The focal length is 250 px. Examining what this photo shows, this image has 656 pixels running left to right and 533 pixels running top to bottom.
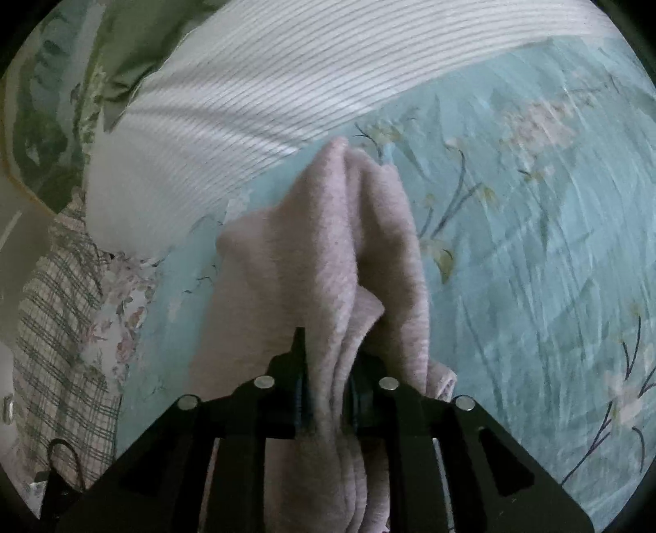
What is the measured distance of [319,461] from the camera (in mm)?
71

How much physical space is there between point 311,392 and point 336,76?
352mm

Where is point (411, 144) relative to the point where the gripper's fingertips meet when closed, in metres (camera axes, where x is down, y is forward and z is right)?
(-0.141, 0.053, 0.070)

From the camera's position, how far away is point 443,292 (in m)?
0.121

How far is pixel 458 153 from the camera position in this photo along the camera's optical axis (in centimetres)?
14.4

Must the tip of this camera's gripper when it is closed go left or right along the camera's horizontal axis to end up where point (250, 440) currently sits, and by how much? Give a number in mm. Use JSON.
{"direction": "left", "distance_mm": 20}

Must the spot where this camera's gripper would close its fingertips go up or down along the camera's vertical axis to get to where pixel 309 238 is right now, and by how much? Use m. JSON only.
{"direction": "up", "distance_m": 0.051}

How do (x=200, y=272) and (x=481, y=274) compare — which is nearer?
(x=481, y=274)

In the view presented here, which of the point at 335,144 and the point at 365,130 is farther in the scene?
the point at 365,130

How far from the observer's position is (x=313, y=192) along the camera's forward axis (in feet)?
0.406

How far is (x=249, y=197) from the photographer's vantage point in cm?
39.9

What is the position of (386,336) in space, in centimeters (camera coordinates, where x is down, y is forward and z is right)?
(2.6, 9.5, 2.4)

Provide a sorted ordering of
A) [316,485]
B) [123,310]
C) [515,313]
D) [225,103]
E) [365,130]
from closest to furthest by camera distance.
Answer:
[316,485] → [515,313] → [365,130] → [225,103] → [123,310]

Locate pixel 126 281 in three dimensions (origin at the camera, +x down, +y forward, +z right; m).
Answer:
(0.036, 0.632, -0.646)

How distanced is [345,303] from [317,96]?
0.320 metres

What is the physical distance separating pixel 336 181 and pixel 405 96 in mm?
201

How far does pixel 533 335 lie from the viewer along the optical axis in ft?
0.266

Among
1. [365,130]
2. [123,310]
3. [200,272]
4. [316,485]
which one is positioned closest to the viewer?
[316,485]

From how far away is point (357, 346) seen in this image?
8.8cm

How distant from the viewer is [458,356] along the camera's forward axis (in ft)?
0.336

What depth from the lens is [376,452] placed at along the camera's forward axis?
73mm

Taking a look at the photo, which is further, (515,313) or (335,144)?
(335,144)

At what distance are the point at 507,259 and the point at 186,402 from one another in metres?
0.146

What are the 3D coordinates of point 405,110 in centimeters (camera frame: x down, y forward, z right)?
(-16.5, 21.2, 8.2)

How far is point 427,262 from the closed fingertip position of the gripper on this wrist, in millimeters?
69

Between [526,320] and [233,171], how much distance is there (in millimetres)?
441

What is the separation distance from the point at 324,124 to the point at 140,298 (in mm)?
690
